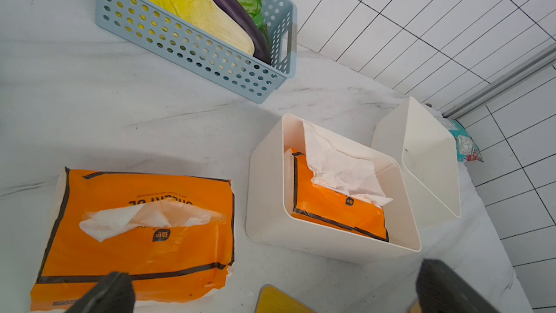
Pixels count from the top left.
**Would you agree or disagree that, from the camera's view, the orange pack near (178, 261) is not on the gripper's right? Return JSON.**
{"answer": "agree"}

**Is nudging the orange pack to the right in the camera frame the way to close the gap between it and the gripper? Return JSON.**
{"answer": "yes"}

